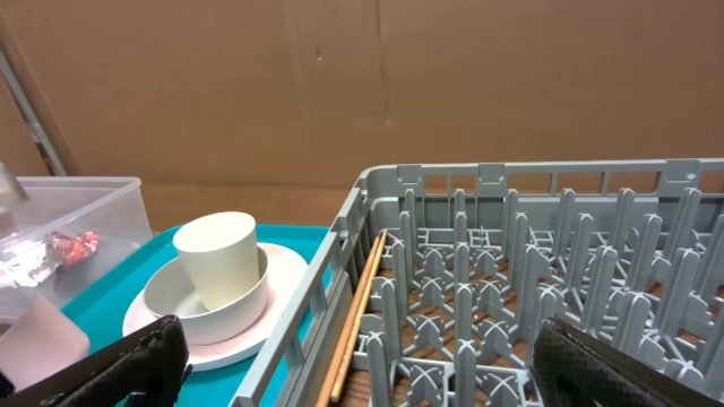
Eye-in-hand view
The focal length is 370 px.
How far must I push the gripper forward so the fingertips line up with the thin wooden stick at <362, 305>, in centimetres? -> 20.1cm along the approach axis.
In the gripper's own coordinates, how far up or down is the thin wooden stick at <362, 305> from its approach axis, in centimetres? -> Move the gripper 16.0cm down.
